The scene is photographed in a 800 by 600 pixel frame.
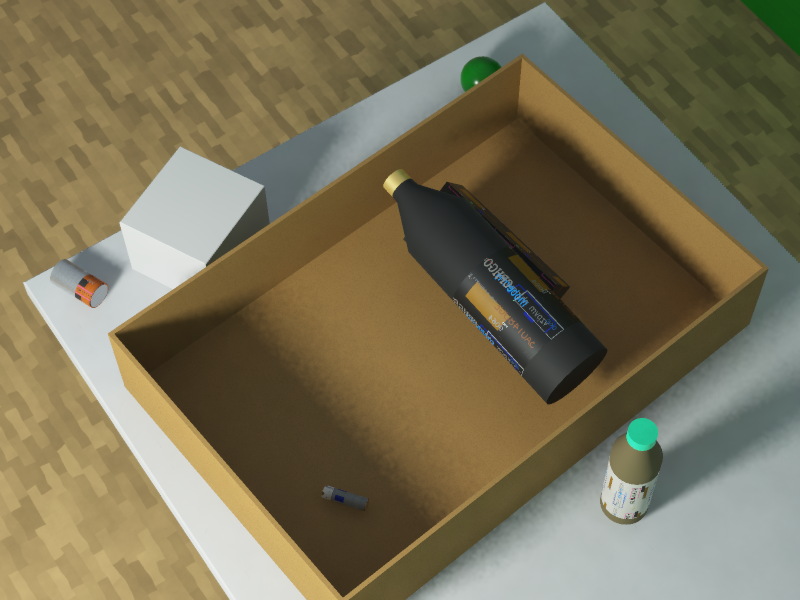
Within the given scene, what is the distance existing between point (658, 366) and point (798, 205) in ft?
3.53

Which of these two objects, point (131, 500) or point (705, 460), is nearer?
point (705, 460)

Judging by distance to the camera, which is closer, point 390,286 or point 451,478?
point 451,478

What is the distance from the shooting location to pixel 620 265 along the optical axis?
74.67 inches

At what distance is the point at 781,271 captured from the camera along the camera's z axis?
189.4 centimetres

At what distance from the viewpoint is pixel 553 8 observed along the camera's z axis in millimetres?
2935

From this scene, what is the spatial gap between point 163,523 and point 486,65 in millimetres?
883

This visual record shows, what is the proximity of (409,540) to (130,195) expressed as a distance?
1.19 meters

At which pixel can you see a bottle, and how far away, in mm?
(496, 289), 1727 mm

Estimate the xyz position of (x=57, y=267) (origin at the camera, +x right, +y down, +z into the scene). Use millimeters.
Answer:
(-399, -38, 1867)

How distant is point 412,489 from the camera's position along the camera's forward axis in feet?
5.73

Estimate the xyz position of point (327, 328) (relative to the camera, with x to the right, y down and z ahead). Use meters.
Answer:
(-0.084, 0.033, 1.855)

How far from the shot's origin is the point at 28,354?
256.2cm

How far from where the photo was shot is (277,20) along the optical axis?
292.5 centimetres

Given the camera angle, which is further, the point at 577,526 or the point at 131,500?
the point at 131,500

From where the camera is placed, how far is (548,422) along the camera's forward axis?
1.79m

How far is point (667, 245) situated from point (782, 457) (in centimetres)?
28.9

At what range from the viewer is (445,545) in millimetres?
1649
